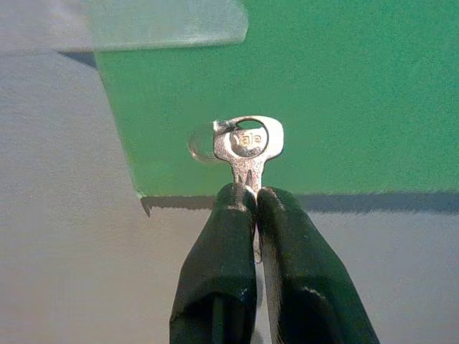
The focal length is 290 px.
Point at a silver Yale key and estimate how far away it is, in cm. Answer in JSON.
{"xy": [246, 148], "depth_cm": 11.8}
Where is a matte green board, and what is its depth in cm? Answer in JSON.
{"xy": [357, 77], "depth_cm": 15.0}
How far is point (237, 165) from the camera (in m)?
0.11
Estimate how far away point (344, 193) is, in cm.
20.4
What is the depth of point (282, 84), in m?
0.15
